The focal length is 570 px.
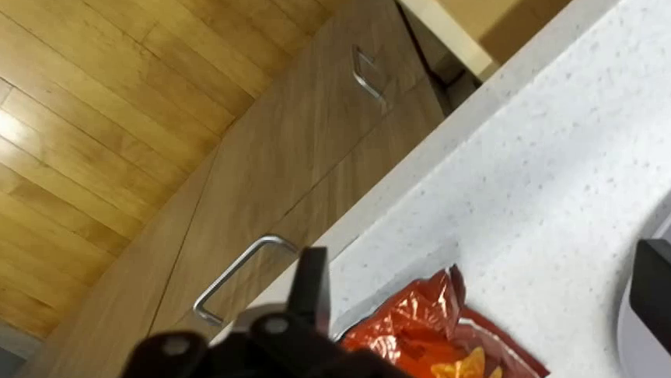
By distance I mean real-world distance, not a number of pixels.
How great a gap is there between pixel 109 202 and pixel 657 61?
3.909ft

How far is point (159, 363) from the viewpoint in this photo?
10.4cm

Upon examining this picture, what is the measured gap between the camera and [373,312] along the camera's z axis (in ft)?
1.073

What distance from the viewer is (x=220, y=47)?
110.1cm

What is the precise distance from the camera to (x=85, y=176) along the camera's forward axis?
48.35 inches

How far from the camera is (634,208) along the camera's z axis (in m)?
0.292

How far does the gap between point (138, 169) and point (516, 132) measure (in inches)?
42.26

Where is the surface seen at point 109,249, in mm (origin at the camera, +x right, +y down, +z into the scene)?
(-506, 137, 1317)

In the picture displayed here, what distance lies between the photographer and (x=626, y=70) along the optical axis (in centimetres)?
25.6

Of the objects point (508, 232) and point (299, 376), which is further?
point (508, 232)

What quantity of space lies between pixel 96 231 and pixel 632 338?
1.194 meters

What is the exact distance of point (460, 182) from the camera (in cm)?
28.6

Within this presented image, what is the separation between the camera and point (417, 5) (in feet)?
1.016

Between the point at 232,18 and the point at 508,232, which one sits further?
the point at 232,18

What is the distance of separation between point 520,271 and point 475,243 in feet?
0.111

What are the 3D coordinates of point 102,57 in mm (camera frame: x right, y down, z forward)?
(-435, -245, 1111)

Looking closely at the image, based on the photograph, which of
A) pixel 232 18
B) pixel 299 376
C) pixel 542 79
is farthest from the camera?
pixel 232 18

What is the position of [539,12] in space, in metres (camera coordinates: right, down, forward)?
(0.141, -0.122, 0.389)

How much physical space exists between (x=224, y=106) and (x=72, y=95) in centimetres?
28.6

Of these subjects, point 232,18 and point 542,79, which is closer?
point 542,79

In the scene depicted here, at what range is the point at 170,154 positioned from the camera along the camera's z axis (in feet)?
3.966

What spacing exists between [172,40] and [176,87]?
9.1 cm

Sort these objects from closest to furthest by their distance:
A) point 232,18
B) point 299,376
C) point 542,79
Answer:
1. point 299,376
2. point 542,79
3. point 232,18
